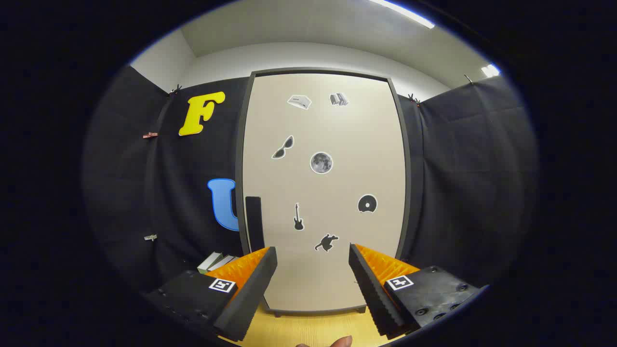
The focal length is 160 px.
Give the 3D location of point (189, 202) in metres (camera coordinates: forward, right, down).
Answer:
(0.673, -0.680, 0.145)

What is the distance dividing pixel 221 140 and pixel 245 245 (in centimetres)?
65.1

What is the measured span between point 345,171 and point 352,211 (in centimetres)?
9.7

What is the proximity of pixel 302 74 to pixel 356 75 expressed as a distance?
0.14 m

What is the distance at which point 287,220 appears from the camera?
0.32 metres

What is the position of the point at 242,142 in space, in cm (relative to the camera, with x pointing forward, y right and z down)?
(31.6, -15.4, -9.3)

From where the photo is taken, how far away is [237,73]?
0.73 meters

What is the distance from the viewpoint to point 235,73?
724 millimetres

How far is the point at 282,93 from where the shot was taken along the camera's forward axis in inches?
12.37

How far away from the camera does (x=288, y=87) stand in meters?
0.31

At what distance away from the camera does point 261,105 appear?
0.31 metres

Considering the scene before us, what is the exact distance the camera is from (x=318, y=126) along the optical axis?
0.32 m

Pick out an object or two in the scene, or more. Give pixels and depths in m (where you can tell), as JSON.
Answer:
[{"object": "disc", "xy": [367, 204], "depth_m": 0.315}, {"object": "moon", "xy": [321, 162], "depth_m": 0.316}, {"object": "wooden desk", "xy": [309, 329]}, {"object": "cabinet door", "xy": [332, 217], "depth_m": 0.317}, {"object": "guitar", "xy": [297, 219], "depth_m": 0.317}, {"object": "dark upright handle", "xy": [254, 221], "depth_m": 0.310}]

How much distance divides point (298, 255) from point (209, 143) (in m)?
0.77

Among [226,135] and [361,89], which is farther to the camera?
[226,135]

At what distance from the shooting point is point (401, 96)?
82.4 centimetres

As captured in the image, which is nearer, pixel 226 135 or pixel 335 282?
pixel 335 282

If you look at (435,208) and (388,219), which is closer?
(388,219)
